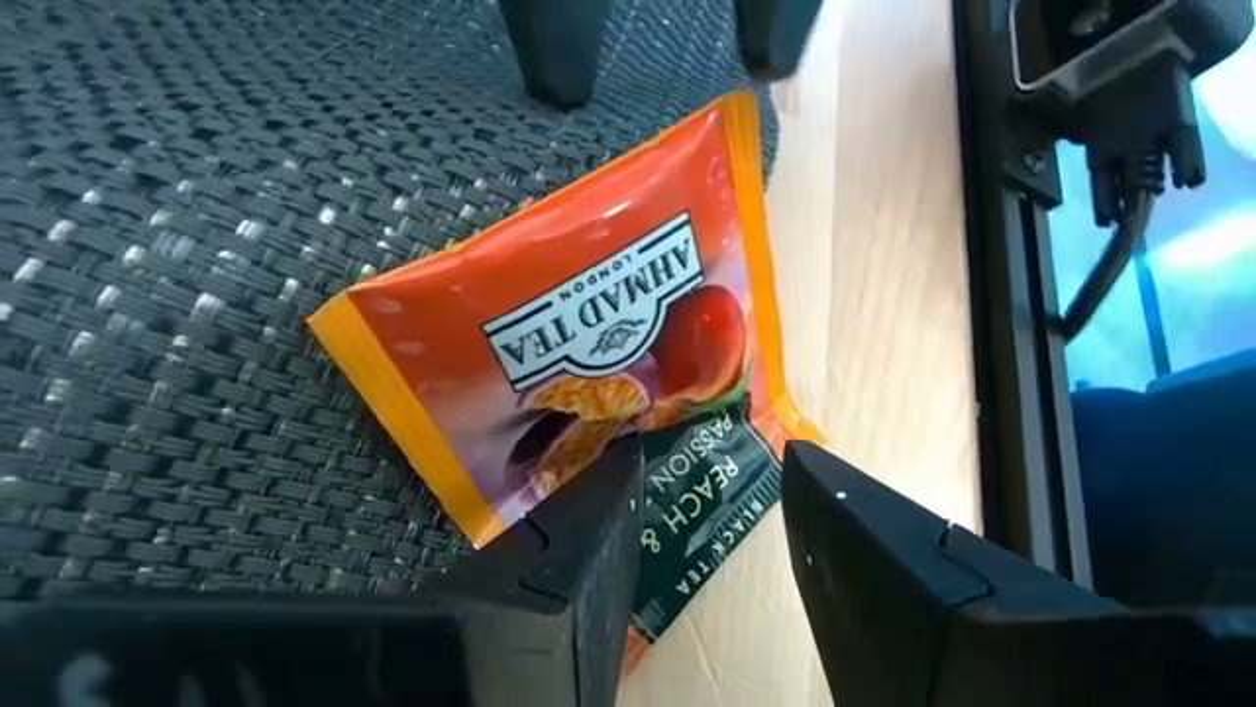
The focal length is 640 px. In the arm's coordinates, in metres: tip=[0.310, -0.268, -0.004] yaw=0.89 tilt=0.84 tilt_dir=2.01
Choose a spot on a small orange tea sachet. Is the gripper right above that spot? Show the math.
Small orange tea sachet: at (577, 332)
Going straight down, the gripper lands at: (692, 472)
Gap right in the picture ~ -0.029 m
Gap up in the picture ~ 0.013 m
Picture right, in the arm's axes = (cos(yaw), sin(yaw)) = (cos(0.89), sin(0.89)) = (0.629, 0.777)
Picture up, in the arm's axes = (-sin(yaw), cos(yaw)) = (-0.777, 0.629)
Move = gap right * picture right + gap up * picture up = -0.029 * (0.629, 0.777) + 0.013 * (-0.777, 0.629) = (-0.028, -0.014) m
Goal = tip + move = (0.310, -0.268) + (-0.028, -0.014) = (0.282, -0.282) m
Distance to move = sqrt((-0.028)**2 + (-0.014)**2) = 0.031 m
Lined up (within 0.02 m)? 0.031 >= 0.02, so no
